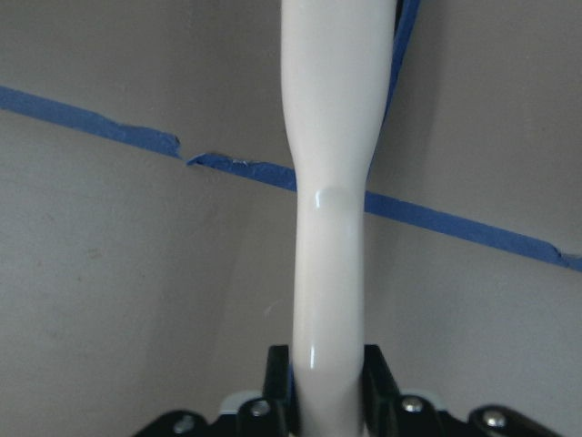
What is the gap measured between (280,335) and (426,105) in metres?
0.13

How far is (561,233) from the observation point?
8.05 inches

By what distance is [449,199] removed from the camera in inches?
7.90

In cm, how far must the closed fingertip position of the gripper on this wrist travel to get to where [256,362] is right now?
5.8

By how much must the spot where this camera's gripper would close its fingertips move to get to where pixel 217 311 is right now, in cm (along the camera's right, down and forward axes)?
(-4.8, -1.3, 4.4)

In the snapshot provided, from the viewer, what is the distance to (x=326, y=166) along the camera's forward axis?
13.6 centimetres

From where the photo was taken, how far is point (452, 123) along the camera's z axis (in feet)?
0.64

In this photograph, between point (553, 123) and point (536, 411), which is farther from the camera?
point (536, 411)

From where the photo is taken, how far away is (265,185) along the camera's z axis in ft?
0.65

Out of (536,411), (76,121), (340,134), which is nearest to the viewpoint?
(340,134)

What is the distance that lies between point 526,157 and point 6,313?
0.848 feet

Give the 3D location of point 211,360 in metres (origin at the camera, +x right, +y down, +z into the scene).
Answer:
(-0.040, 0.070, 0.208)

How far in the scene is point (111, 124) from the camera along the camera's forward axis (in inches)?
7.53

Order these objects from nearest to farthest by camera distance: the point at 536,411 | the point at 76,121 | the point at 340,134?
the point at 340,134 < the point at 76,121 < the point at 536,411

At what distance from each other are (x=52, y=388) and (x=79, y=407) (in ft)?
0.05

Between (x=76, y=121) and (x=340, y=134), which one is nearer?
(x=340, y=134)

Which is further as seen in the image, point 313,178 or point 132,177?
point 132,177

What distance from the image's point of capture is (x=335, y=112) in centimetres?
13.5

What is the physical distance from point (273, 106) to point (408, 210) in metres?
0.08

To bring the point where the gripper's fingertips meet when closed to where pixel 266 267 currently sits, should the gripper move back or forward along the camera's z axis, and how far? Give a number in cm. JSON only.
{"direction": "forward", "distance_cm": 4.2}

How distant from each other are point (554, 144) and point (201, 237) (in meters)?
0.17

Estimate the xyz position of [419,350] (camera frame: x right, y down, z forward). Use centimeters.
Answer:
(6.4, 6.5, 21.1)

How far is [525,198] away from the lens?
202 millimetres

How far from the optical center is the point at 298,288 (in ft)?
0.45

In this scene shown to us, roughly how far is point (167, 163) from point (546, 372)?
0.21 meters

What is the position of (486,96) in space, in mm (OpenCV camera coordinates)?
(89, -57, 194)

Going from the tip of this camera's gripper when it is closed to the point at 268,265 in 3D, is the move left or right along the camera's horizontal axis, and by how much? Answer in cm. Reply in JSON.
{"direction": "left", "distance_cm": 2.3}
